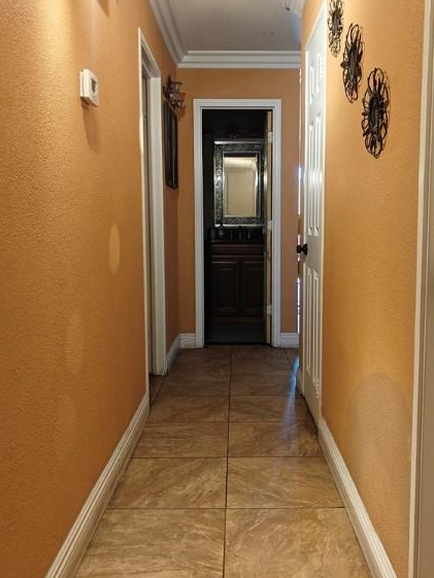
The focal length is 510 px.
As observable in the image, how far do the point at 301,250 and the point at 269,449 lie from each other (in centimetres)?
122

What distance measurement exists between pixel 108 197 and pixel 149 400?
1.54 metres

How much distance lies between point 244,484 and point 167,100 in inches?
115

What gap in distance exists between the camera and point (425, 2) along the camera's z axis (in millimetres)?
1145

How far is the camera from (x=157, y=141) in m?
3.63

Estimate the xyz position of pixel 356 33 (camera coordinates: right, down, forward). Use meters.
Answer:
(0.51, -0.93, 1.82)

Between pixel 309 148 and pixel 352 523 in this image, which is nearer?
pixel 352 523

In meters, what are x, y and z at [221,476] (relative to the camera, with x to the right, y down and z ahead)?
(0.02, 0.83, 2.30)

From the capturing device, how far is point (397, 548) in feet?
4.61

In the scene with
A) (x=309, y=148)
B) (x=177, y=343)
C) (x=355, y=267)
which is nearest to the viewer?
(x=355, y=267)

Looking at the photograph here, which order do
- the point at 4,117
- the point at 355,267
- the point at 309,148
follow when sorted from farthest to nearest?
1. the point at 309,148
2. the point at 355,267
3. the point at 4,117

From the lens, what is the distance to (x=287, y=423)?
2.88 meters

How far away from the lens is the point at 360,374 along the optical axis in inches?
71.5

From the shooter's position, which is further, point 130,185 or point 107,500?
point 130,185

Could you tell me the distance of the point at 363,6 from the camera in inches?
67.8

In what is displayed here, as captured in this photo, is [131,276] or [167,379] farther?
[167,379]

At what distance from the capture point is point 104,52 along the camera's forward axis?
2.06m

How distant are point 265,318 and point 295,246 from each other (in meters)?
0.77

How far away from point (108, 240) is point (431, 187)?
1383mm

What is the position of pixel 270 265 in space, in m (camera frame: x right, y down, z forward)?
(0.49, -0.22, 4.65)

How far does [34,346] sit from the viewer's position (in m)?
1.35

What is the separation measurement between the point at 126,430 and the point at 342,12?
6.84ft

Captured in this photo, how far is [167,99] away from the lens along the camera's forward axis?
13.0 feet
